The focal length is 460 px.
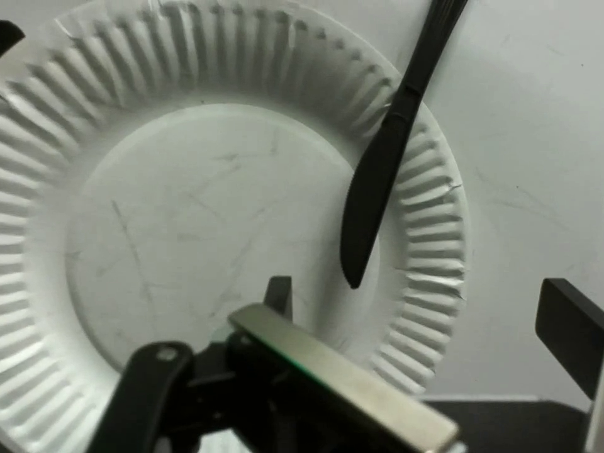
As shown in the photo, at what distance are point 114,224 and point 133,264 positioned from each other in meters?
0.019

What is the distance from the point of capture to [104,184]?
0.655ft

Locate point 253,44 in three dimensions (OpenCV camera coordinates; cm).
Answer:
(-2.0, -7.6, 19.5)

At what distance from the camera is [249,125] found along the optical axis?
21.1 centimetres

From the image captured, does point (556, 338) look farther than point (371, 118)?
No

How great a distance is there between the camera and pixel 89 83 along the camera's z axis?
0.598 feet

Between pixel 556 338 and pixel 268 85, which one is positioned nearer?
pixel 556 338

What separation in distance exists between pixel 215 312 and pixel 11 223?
0.290 ft

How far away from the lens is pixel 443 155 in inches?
8.42

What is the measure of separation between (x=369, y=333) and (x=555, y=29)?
189 millimetres

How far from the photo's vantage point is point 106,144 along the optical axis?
0.645 feet

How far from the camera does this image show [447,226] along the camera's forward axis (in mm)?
218

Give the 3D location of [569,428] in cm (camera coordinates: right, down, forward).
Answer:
(5.0, 3.8, 8.4)

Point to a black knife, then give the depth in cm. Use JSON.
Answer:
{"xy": [375, 170], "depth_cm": 20.4}

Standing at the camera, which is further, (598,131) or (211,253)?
(598,131)

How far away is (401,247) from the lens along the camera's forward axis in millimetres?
224

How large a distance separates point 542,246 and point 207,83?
0.196 metres

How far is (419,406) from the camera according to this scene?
0.261 ft
